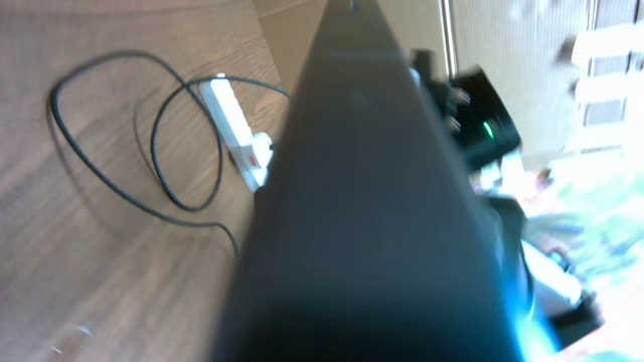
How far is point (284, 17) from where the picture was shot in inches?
31.58

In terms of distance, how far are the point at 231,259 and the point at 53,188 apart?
0.854 ft

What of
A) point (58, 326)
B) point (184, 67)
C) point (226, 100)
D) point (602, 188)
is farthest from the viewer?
point (602, 188)

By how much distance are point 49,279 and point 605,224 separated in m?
1.360

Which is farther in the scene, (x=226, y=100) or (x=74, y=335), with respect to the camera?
(x=226, y=100)

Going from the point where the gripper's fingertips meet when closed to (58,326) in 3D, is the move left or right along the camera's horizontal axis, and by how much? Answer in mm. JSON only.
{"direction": "left", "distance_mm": 200}

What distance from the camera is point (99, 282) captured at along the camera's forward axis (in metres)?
0.283

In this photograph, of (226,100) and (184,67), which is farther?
(226,100)

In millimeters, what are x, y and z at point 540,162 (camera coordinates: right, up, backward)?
(630, 56, -937)

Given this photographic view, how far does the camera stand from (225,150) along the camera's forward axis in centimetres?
52.7

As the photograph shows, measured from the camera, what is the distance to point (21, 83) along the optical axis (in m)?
0.256

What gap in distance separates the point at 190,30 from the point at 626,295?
1601 millimetres

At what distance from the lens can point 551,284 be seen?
35.3 cm

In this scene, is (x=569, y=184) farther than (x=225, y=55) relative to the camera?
Yes

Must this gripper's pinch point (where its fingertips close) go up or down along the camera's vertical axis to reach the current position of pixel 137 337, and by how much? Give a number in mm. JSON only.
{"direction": "down", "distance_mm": 115}

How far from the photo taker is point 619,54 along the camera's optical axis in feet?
2.545

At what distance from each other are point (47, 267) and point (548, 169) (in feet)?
3.678

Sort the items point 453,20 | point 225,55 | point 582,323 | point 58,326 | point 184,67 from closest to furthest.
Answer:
point 58,326, point 582,323, point 184,67, point 225,55, point 453,20

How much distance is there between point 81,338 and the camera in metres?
0.260

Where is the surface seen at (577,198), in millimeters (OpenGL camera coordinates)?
(778, -52, -990)

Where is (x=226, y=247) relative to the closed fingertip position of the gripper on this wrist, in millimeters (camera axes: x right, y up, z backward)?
(-139, -63, -383)

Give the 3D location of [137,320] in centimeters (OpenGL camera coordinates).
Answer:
(-17.9, -13.3, -31.2)

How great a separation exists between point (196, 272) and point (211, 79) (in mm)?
275

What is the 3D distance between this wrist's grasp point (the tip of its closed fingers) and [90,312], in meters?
0.272

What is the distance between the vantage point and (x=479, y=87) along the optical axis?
222mm

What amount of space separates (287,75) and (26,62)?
66.0cm

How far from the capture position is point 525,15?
2.454ft
